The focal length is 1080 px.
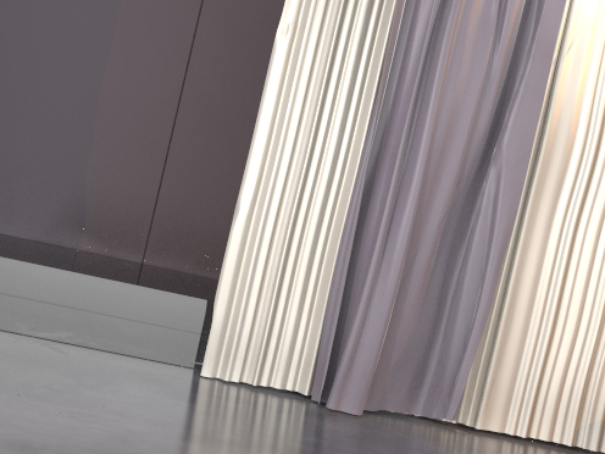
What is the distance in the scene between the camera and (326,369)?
4.41 metres

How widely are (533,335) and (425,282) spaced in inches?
23.3

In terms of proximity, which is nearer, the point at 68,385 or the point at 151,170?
the point at 68,385

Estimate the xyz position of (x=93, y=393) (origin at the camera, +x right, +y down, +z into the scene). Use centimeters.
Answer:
(-72, 57, 372)

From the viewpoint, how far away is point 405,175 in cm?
443

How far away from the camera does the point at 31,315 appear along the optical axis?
177 inches

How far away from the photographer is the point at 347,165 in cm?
456

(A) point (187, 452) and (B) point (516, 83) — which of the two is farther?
(B) point (516, 83)

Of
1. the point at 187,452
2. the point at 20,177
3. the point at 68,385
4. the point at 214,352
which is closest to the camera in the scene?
the point at 187,452

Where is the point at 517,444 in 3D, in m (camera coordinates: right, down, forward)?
(0.91, 0.92, 4.64)

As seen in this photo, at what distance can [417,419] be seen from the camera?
4.68m

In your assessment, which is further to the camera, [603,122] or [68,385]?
[603,122]

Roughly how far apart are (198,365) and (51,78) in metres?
1.76

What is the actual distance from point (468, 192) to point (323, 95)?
741mm

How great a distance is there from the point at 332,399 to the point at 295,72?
135 centimetres

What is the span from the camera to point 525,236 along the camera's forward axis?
4.68 m

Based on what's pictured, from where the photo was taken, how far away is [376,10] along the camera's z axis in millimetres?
4527

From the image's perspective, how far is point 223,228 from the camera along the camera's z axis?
5.63 meters

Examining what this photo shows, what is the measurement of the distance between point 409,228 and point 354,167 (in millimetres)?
364

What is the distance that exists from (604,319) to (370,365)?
3.73ft

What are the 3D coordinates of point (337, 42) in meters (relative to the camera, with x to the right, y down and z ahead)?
(0.15, -0.77, 4.49)

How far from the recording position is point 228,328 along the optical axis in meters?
4.52

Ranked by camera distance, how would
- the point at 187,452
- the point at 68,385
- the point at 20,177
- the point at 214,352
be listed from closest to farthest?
1. the point at 187,452
2. the point at 68,385
3. the point at 214,352
4. the point at 20,177
